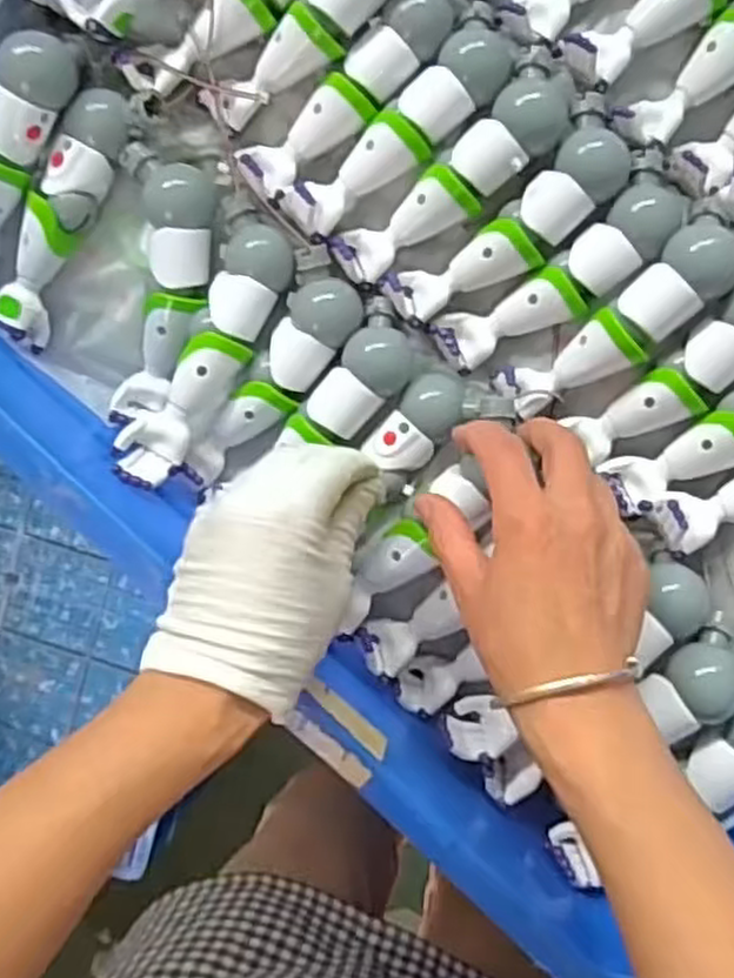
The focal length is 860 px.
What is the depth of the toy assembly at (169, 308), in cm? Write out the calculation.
Opposite edges: (186, 163), (149, 410)
True span ≈ 13.2 cm
Span in the image = sqrt((186 - 149)^2 + (410 - 163)^2) = 250 px
Distance = focal length * true span / span in the image = 860 * 13.2 / 250 = 45.4 cm
